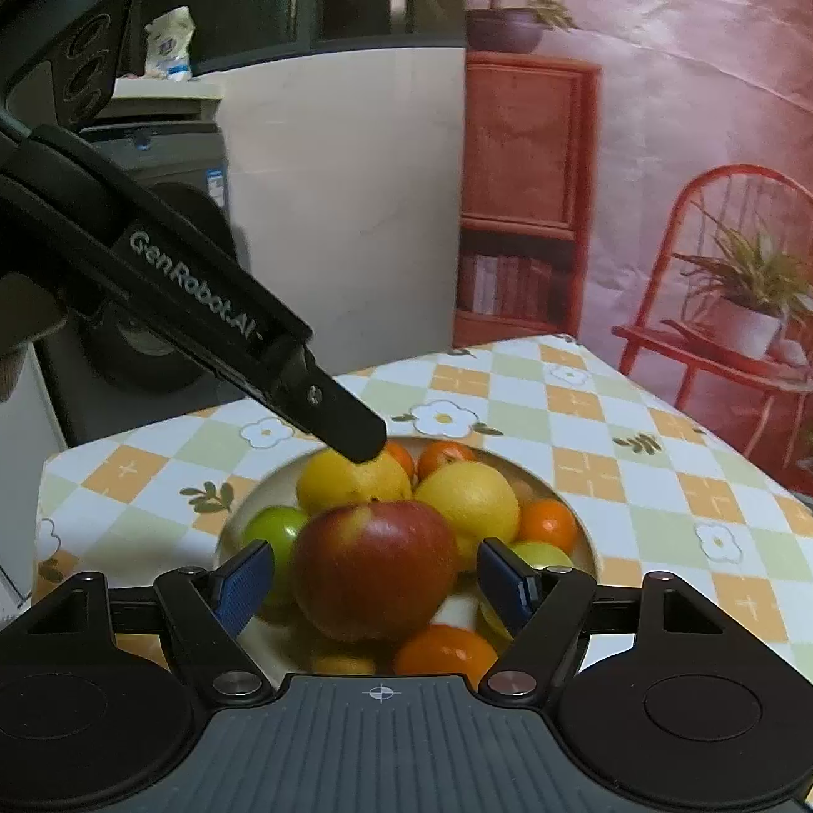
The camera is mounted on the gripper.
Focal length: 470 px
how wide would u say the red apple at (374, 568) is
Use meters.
Around 0.054 meters
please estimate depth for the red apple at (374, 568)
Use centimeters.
Around 13.4 centimeters
